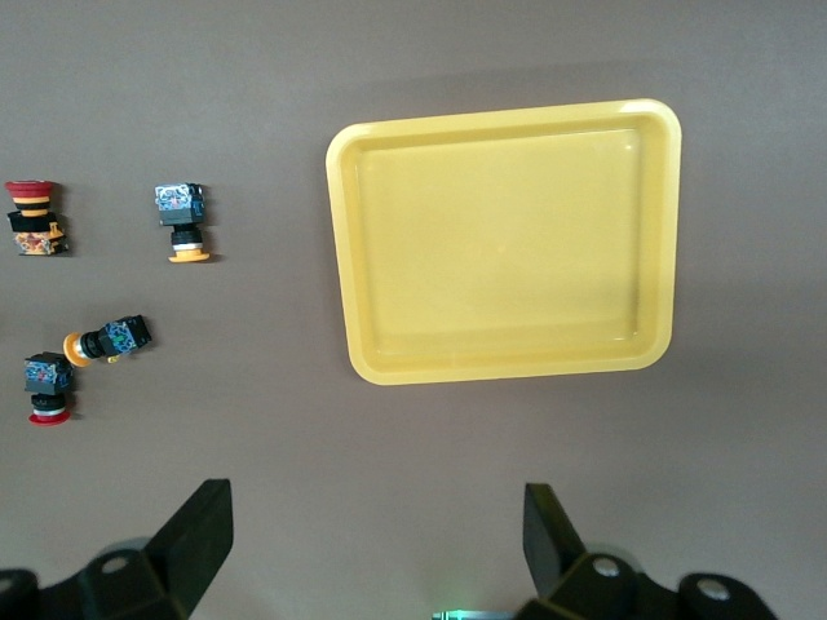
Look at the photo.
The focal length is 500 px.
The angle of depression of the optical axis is 75 degrees.
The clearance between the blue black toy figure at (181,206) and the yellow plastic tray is 0.13m.
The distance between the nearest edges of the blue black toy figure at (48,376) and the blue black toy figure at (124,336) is 0.01m.
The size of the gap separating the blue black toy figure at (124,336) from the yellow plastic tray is 0.22m.
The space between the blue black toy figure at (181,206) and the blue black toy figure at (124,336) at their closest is 0.08m.
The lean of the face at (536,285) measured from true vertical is 90 degrees.
